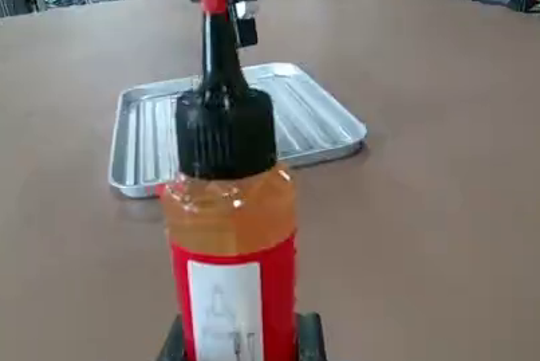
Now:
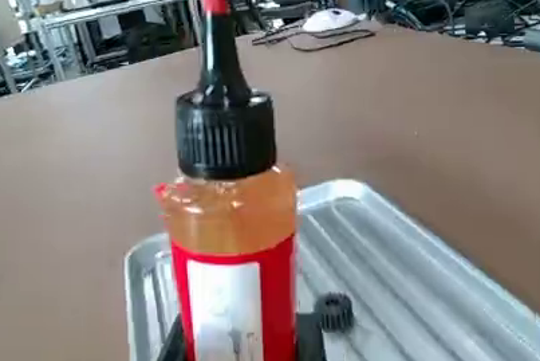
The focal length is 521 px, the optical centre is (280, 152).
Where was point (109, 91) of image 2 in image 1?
[130, 12]
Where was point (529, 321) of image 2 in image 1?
[351, 122]
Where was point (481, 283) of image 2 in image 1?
[336, 109]
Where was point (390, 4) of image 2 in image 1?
out of view
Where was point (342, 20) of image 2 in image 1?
out of view
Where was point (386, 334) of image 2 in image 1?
hidden
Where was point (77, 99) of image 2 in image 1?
[102, 16]
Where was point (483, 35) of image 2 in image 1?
out of view
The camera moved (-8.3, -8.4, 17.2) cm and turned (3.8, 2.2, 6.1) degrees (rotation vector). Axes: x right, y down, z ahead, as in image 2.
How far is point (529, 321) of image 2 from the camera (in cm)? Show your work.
In image 1: (351, 122)
Lens distortion: small
With the camera's turn undone = (351, 122) rotated by (-3.8, -2.2, -6.1) degrees = (329, 150)
Disparity in x = 329 - 529 = -200 px
Pixels from centre = 329 - 280 = 49 px
Depth = (focal length * move right - pixels from centre * move ahead) / disparity = (521 * (-8.3) - 49 * 17.2) / (-200) = (-4324.3 - 842.8) / (-200) = -5167.1 / (-200) = 25.8 cm
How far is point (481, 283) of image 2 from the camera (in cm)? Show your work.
In image 1: (336, 109)
Lens distortion: small
With the camera's turn undone = (336, 109) rotated by (-3.8, -2.2, -6.1) degrees = (313, 139)
Disparity in x = 313 - 481 = -168 px
Pixels from centre = 313 - 280 = 33 px
Depth = (focal length * move right - pixels from centre * move ahead) / disparity = (521 * (-8.3) - 33 * 17.2) / (-168) = (-4324.3 - 567.6) / (-168) = -4891.9 / (-168) = 29.1 cm
